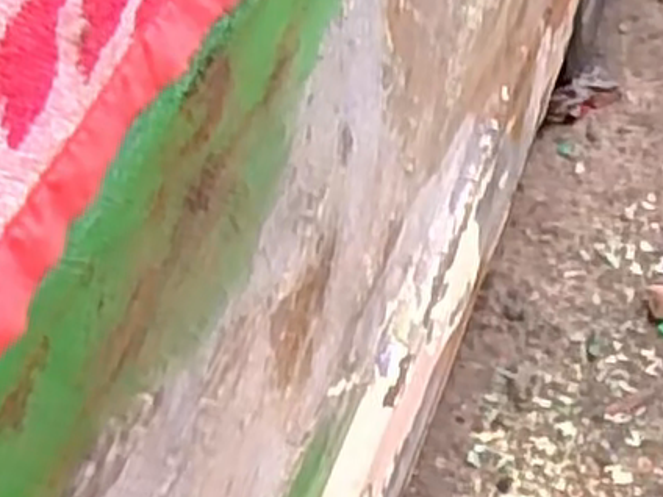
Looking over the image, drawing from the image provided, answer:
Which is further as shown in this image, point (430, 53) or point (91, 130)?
point (430, 53)

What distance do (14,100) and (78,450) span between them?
13.5 cm

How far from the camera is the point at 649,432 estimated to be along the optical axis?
1.41 metres

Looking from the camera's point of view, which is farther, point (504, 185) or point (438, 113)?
point (504, 185)

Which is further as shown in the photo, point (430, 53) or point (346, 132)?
point (430, 53)

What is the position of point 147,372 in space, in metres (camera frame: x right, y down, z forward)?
(-0.069, 0.046, 0.409)

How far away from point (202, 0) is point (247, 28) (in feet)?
0.19

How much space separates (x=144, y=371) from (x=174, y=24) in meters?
0.13

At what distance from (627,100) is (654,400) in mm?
550

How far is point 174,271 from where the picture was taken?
1.366 ft

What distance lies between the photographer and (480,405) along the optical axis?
57.87 inches

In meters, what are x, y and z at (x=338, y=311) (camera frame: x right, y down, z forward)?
(0.004, 0.038, 0.648)

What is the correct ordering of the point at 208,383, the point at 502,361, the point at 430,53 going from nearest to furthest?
1. the point at 208,383
2. the point at 430,53
3. the point at 502,361

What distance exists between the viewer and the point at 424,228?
0.87 meters

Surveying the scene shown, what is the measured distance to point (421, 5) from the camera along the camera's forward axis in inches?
25.80

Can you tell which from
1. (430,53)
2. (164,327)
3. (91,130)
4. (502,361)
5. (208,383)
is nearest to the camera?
(91,130)

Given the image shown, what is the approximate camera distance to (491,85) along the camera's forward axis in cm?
99.2

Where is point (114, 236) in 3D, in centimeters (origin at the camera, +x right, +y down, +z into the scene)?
(-7.4, -0.4, 37.1)

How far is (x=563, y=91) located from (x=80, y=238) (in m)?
1.49

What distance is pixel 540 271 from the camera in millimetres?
1583

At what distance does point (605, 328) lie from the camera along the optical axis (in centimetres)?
150.3

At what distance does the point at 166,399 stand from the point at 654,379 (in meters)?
1.15

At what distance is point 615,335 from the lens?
4.901 ft
